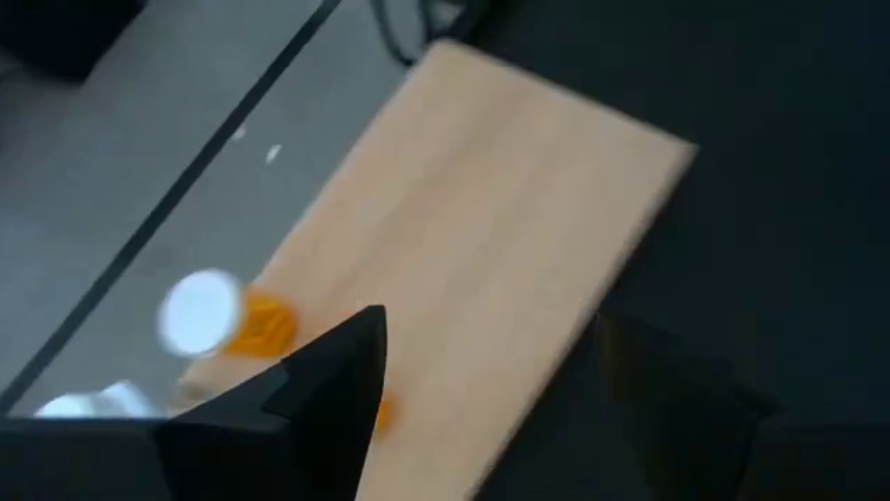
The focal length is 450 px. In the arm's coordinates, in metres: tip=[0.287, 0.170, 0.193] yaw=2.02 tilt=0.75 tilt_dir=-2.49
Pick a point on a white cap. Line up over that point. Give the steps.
White cap: pixel (224, 316)
Where the gripper would land: (521, 390)
Offset right in the picture ≈ -0.145 m
Offset up in the picture ≈ 0.033 m
Picture right, in the arm's axes = (cos(yaw), sin(yaw)) = (cos(2.02), sin(2.02)) = (-0.434, 0.901)
Picture up, in the arm's axes = (-sin(yaw), cos(yaw)) = (-0.901, -0.434)
Move = offset right × picture right + offset up × picture up = -0.145 × (-0.434, 0.901) + 0.033 × (-0.901, -0.434) = (0.033, -0.145) m
Goal = tip + move = (0.287, 0.170) + (0.033, -0.145) = (0.320, 0.025) m
Distance to move = √(0.033² + (-0.145)²) = 0.149 m
Lined up before moving (within 0.02 m)? 0.149 ≥ 0.02, so no
